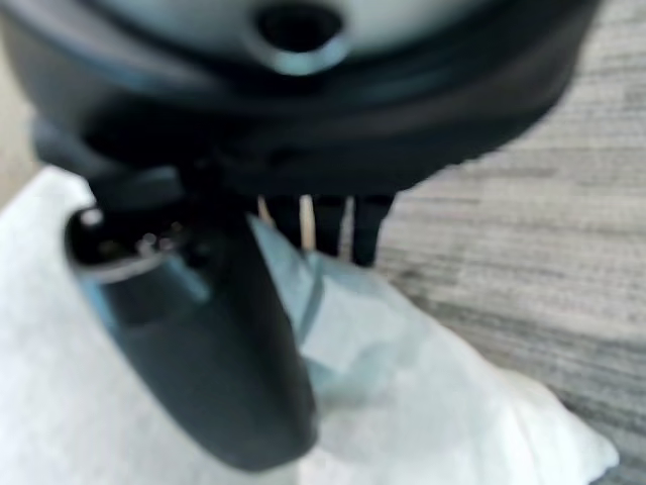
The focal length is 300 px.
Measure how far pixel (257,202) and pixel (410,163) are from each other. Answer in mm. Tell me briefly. The direct distance between pixel (257,202) and pixel (410,163) works out to 58 millimetres.
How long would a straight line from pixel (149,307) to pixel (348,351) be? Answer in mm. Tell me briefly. The estimated distance from pixel (348,351) to pixel (149,307) is 81 millimetres.
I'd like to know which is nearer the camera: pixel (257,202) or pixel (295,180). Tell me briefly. Comparing pixel (257,202) with pixel (295,180), the nearer to the camera is pixel (295,180).
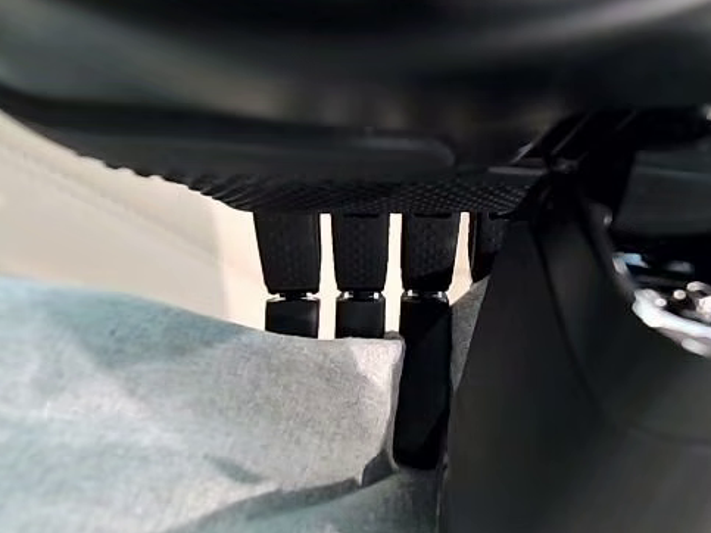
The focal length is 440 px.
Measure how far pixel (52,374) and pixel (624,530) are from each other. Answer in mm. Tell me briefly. The direct distance between pixel (52,374) and pixel (624,530) works out to 142 millimetres.
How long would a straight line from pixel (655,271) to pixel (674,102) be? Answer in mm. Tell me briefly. The estimated distance from pixel (674,102) to pixel (655,271) is 27 millimetres.
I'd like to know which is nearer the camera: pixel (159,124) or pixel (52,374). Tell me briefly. Comparing pixel (159,124) with pixel (52,374), the nearer to the camera is pixel (159,124).
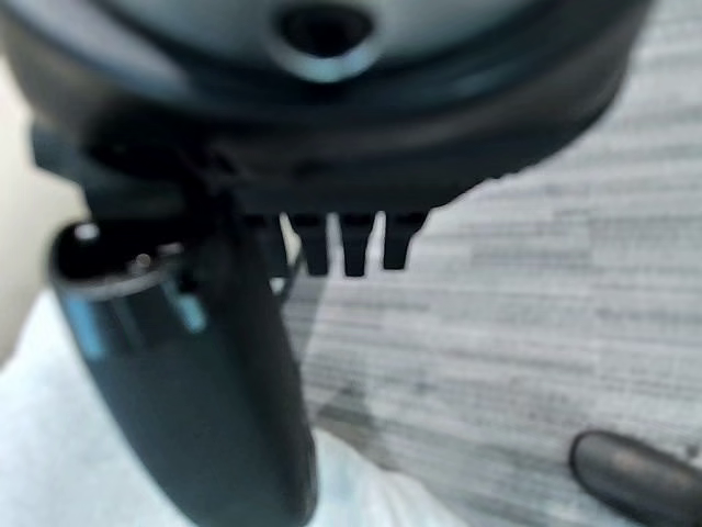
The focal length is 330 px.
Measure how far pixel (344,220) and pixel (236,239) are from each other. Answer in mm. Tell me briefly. The direct distance between pixel (344,220) and pixel (236,239) works out to 44 millimetres.
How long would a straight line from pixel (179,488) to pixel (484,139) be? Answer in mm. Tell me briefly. The estimated distance from pixel (484,139) to pixel (179,488) is 115 millimetres.
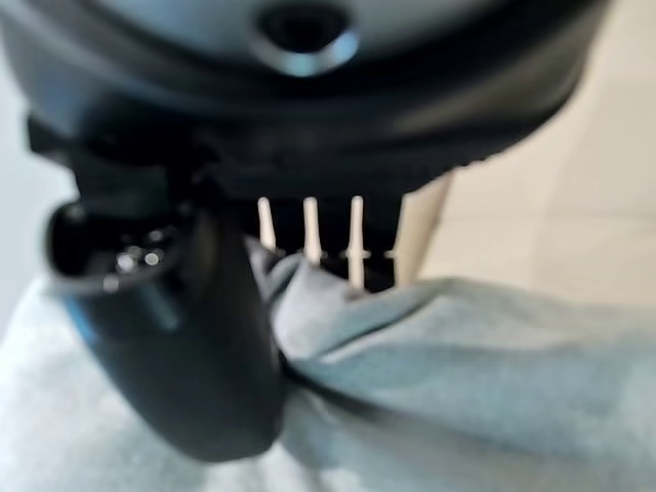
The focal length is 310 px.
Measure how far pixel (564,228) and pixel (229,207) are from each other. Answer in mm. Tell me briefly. The direct distance between pixel (564,228) and pixel (229,207) works out to 371 millimetres.
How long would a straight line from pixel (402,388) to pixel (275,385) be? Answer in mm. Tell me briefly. The estimated distance from pixel (275,385) to pixel (402,388) is 46 millimetres.
